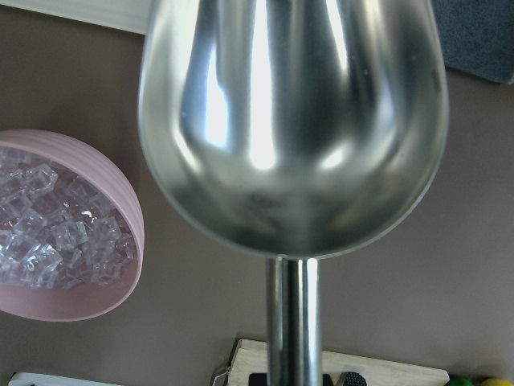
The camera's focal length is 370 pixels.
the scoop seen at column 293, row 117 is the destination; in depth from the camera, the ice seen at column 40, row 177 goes closer
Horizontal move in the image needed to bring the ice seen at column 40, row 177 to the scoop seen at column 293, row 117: right.
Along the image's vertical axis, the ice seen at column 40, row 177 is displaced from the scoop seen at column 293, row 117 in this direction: down.
